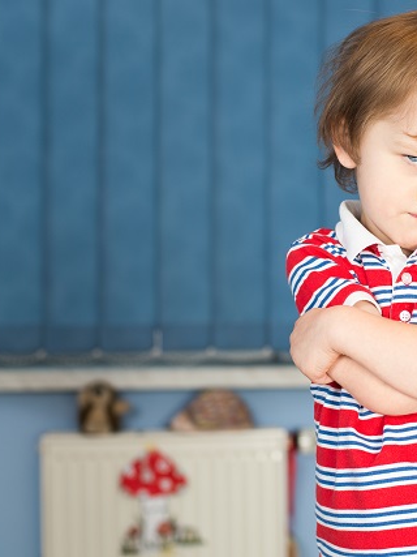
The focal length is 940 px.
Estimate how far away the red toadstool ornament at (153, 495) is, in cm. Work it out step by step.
Edges: (153, 447), (153, 548)
Physical span: about 25.3 cm
Apparent span = 548 - 447 = 101 px
Distance from the camera = focal length * physical span / apparent span = 940 * 25.3 / 101 = 235.5 cm
